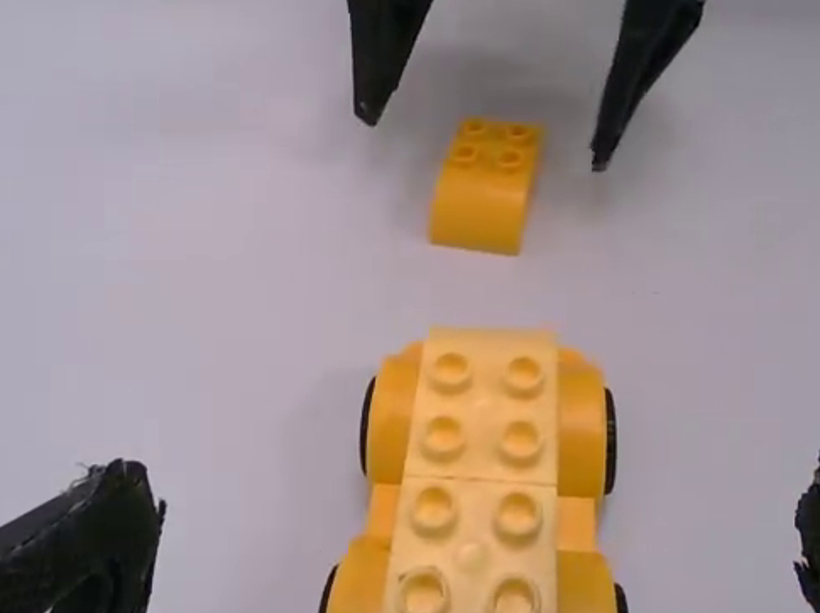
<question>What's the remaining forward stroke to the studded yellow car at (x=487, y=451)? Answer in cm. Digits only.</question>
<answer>3.7</answer>
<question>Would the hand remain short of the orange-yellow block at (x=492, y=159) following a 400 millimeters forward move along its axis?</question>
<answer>No.</answer>
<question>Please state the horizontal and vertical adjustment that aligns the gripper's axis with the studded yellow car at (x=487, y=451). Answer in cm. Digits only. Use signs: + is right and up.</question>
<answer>[0.3, -2.4]</answer>
